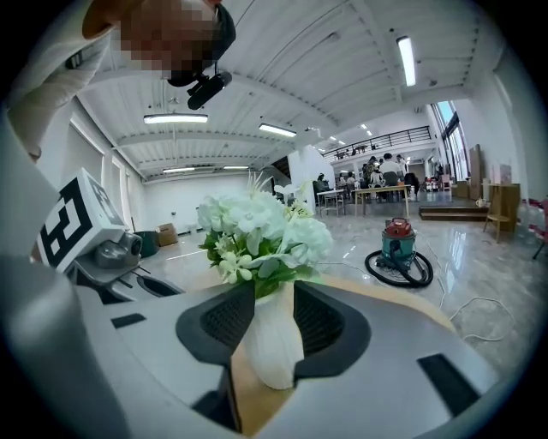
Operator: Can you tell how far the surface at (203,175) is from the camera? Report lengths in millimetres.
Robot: 5204 millimetres
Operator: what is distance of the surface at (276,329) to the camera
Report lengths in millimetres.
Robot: 274 millimetres
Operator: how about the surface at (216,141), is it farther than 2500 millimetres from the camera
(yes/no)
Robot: Yes
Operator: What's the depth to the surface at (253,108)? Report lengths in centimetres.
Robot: 231.9 centimetres
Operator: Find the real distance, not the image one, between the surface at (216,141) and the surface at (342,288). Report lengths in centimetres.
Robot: 441.8 centimetres
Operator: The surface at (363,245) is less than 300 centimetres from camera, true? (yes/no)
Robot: Yes
